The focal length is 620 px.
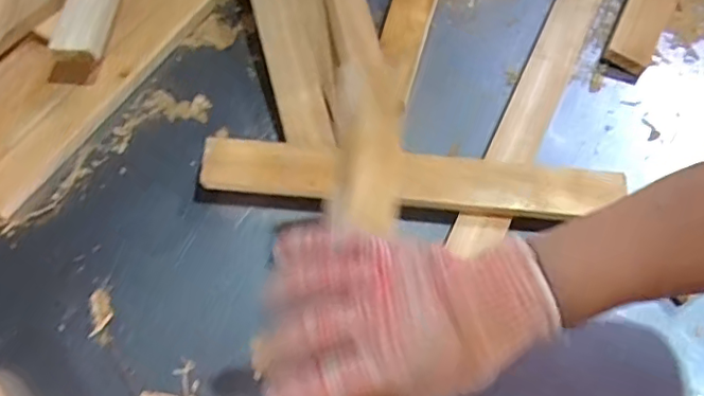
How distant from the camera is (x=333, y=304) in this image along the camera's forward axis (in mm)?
361

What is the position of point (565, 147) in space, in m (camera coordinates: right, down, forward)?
(0.236, -0.056, 0.680)

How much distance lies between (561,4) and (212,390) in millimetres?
622

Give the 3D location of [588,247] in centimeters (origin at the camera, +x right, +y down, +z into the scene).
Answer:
(14.2, 2.9, 36.9)

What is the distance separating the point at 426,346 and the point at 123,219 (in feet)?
1.39

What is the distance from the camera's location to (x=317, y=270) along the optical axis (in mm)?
373

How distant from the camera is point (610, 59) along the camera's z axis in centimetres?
75.6

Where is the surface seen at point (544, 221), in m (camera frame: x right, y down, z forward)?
(0.195, 0.024, 0.624)

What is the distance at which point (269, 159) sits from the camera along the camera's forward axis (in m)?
0.64

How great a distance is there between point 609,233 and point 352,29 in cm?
45.4

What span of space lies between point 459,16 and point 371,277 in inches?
21.64

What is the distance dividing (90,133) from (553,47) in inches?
21.98

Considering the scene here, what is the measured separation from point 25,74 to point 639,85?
732 mm

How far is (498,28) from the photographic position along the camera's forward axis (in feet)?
2.68

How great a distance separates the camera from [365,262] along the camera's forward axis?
1.228ft

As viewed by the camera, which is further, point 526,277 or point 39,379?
point 39,379

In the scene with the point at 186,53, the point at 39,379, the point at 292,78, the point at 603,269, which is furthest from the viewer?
the point at 186,53

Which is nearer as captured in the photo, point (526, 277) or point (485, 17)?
point (526, 277)

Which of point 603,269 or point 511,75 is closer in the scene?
point 603,269

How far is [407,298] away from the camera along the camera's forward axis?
363 mm

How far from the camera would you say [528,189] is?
2.032 feet

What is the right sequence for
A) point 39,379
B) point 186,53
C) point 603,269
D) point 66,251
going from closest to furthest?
point 603,269 < point 39,379 < point 66,251 < point 186,53

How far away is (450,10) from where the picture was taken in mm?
806
